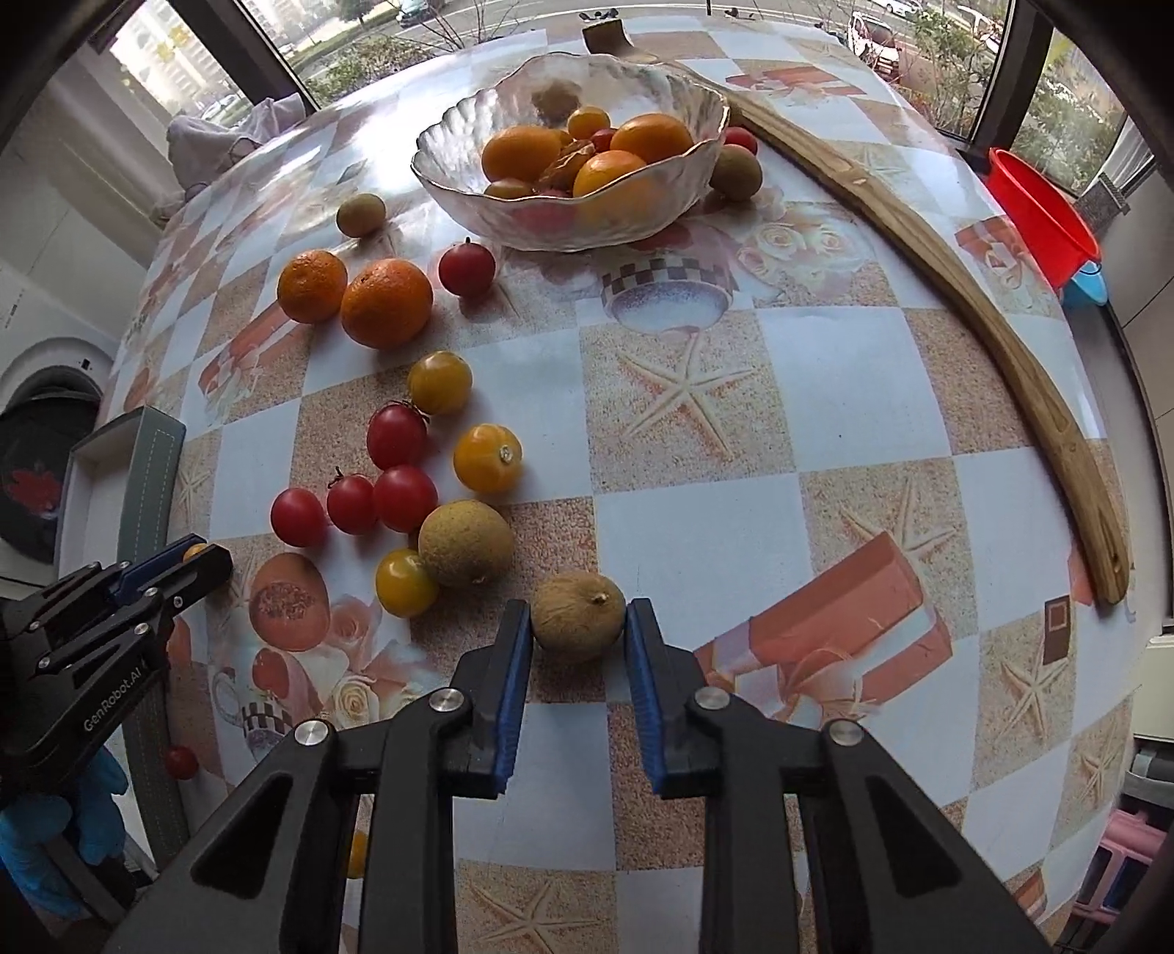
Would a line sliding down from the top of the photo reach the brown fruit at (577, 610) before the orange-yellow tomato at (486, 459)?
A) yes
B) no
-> B)
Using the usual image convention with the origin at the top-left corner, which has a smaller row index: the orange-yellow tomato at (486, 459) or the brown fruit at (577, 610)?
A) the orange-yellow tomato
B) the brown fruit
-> A)
